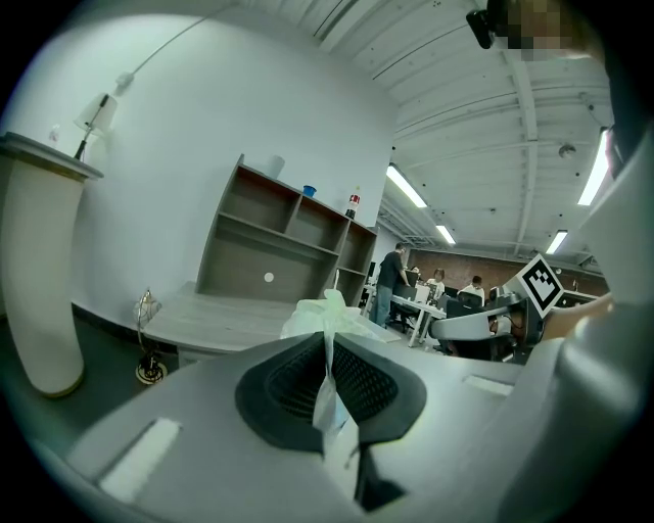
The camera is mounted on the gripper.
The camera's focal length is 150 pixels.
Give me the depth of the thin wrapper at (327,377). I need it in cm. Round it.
Roughly 10 centimetres from the viewpoint.
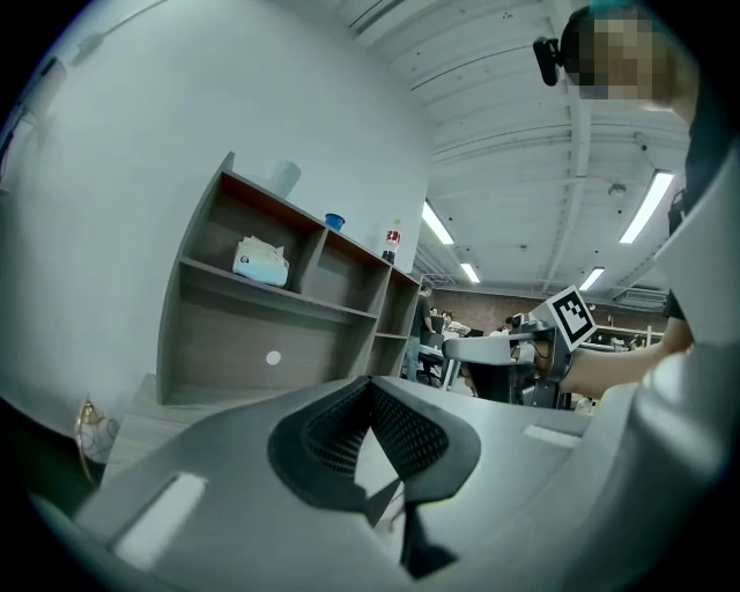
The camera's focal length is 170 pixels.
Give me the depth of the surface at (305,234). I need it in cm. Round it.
Roughly 55 centimetres from the viewpoint.
